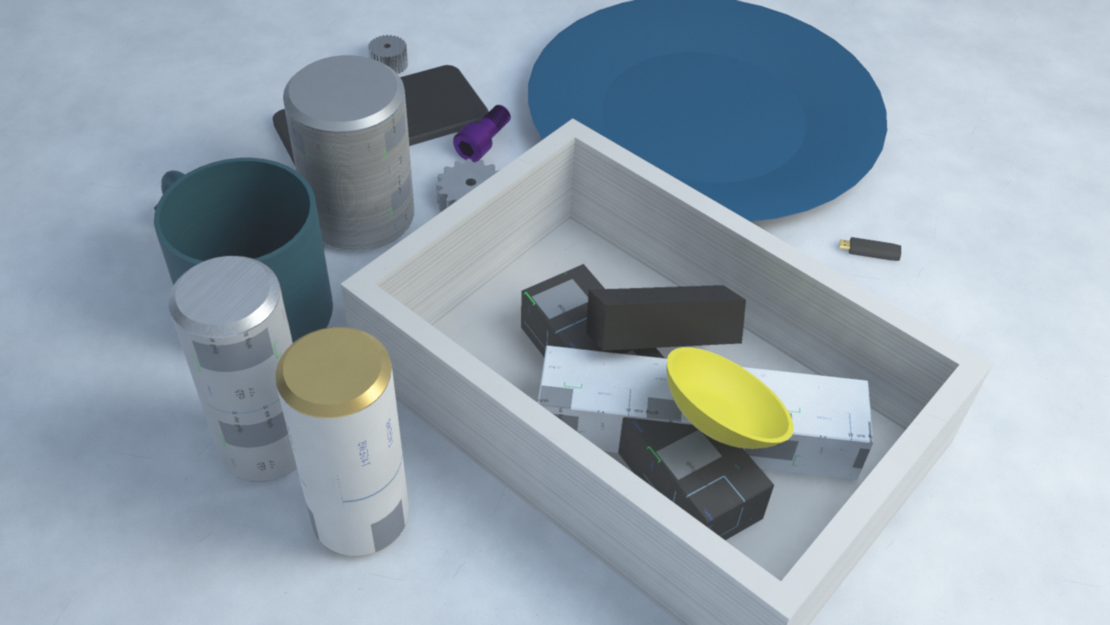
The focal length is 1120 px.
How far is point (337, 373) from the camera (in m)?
0.513
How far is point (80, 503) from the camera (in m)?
0.616
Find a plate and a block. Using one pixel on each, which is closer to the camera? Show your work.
Plate: at (717, 100), depth ≈ 86.2 cm
Block: at (664, 316), depth ≈ 63.3 cm
Depths: 63.3 < 86.2
Closer: block
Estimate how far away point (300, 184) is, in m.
0.668
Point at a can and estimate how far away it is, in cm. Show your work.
Position in the image: (353, 149)
Edge pixels: (337, 55), (369, 249)
Apparent size = sqrt((369 - 337)^2 + (249 - 55)^2) = 197 px
Real size ≈ 12.6 cm
Depth = focal length * real size / apparent size = 1120 * 12.6 / 197 = 71.6 cm
